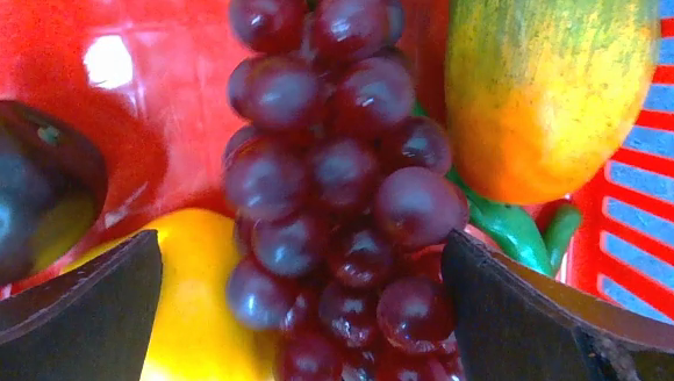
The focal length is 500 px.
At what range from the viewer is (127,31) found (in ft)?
0.588

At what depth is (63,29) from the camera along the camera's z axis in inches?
6.97

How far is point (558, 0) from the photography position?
140mm

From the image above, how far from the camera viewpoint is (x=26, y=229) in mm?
144

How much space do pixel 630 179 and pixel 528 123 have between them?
2.35 inches

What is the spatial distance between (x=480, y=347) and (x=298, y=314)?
49mm

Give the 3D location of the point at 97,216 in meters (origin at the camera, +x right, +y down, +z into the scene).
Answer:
(-0.083, 0.009, 0.169)

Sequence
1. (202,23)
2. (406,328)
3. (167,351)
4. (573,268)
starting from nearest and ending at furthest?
1. (406,328)
2. (167,351)
3. (202,23)
4. (573,268)

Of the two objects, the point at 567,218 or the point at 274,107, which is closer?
the point at 274,107

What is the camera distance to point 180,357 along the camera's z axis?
0.148 m

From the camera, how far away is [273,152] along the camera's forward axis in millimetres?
124

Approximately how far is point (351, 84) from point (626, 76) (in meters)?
0.081

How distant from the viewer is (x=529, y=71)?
145 millimetres

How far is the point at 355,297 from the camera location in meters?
0.136

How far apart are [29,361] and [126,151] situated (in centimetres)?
12.7

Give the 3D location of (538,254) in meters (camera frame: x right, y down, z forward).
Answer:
(0.074, 0.024, 0.190)

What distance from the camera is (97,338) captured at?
9.9cm

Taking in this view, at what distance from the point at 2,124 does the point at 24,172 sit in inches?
0.66

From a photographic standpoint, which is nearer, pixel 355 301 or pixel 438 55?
pixel 355 301

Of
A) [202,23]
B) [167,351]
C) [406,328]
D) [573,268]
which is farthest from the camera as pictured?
[573,268]

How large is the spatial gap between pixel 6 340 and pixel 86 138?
0.393ft

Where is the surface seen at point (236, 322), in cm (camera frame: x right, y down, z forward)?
(-3.2, 4.2, 15.8)

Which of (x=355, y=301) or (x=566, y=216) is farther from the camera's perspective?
(x=566, y=216)
